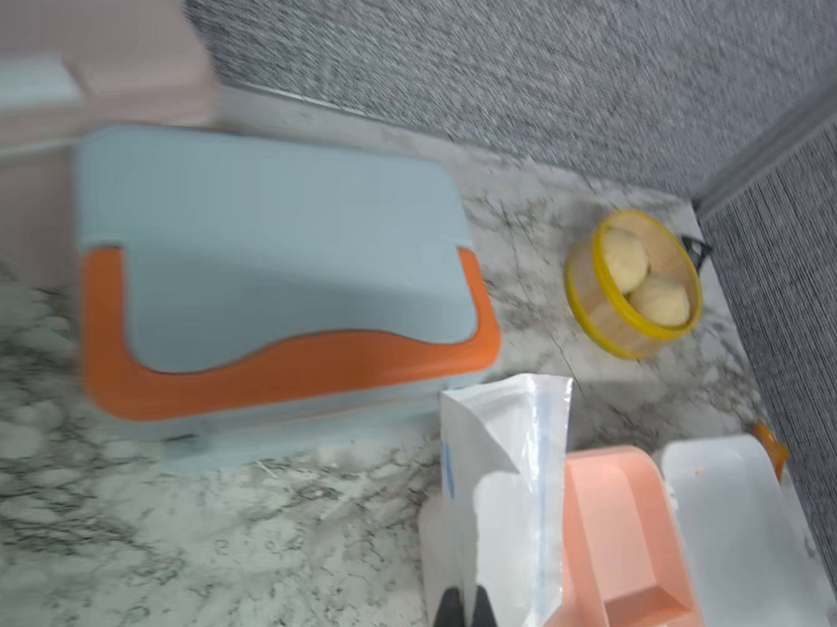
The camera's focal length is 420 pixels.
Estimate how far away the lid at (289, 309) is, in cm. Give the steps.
Actual size ~ 14.2 cm
Edge pixels: (282, 142), (293, 400)
Size in pixels = sqrt((293 - 282)**2 + (400 - 142)**2) = 258 px
Distance = focal length * actual size / size in pixels = 420 * 14.2 / 258 = 23.1 cm
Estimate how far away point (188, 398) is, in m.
0.185
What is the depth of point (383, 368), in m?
0.226
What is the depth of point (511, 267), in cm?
49.0
